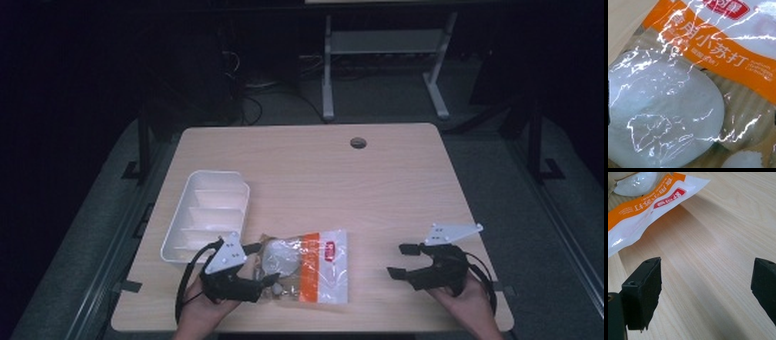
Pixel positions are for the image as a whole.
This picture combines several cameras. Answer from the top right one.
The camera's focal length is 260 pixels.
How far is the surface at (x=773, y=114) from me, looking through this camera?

16.9 cm.

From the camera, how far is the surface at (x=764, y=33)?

21.1 cm.

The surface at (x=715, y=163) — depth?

15.0 cm.

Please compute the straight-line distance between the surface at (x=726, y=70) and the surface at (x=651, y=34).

6.3 cm.

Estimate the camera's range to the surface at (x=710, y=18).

21.1 cm.

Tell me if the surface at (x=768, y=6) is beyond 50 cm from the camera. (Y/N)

N.

